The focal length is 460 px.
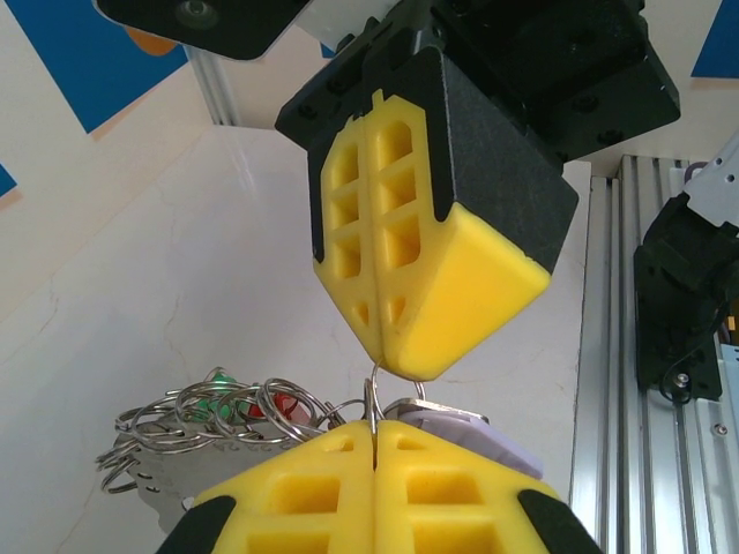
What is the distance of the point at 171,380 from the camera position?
50.5 cm

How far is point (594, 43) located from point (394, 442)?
4.04 inches

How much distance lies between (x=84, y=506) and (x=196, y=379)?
0.491ft

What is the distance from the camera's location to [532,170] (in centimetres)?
11.0

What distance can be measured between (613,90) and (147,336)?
0.562 meters

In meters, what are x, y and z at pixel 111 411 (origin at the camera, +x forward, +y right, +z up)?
(0.484, -0.278, -0.145)

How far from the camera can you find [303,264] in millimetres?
607

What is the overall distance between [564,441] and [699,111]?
0.509 meters

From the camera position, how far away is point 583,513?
0.374 metres

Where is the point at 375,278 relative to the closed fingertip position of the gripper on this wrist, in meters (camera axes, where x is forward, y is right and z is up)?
(0.012, 0.000, 0.034)

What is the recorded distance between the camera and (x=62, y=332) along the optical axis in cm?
56.7

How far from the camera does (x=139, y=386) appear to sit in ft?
1.652

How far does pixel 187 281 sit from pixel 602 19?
1.939 feet

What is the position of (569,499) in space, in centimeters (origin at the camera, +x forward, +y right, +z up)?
(38.3, 17.0, -19.0)

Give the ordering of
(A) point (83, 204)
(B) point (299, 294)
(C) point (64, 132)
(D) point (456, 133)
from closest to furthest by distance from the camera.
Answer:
(D) point (456, 133) → (B) point (299, 294) → (C) point (64, 132) → (A) point (83, 204)

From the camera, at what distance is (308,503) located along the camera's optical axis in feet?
0.239

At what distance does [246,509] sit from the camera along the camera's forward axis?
6.1cm

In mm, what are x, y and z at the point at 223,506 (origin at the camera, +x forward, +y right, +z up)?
(62, -20, -32)

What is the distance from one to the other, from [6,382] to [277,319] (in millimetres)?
321

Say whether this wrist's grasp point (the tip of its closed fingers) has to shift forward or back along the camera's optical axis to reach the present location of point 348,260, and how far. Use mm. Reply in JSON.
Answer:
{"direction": "forward", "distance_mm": 25}

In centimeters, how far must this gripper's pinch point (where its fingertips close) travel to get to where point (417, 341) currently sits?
2.3

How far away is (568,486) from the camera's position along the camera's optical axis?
390 millimetres

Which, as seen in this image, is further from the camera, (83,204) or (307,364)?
(83,204)

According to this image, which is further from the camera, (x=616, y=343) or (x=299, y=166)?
(x=299, y=166)

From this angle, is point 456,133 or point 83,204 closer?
point 456,133

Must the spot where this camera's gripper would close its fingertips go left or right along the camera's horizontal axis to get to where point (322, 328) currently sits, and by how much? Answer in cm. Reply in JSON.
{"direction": "left", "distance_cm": 5.7}

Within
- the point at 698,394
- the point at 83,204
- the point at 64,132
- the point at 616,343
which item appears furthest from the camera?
the point at 83,204
